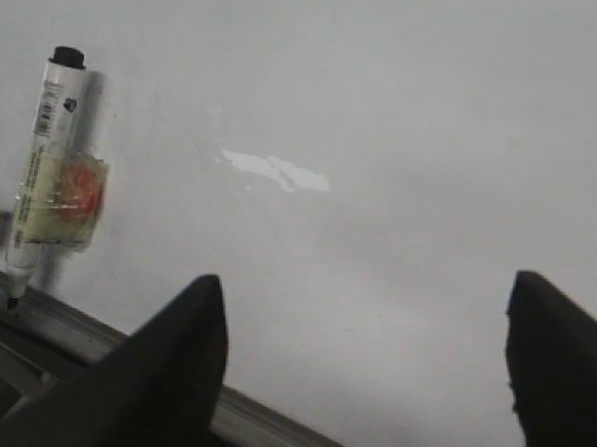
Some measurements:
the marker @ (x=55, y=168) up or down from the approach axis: Down
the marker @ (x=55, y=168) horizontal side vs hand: Left
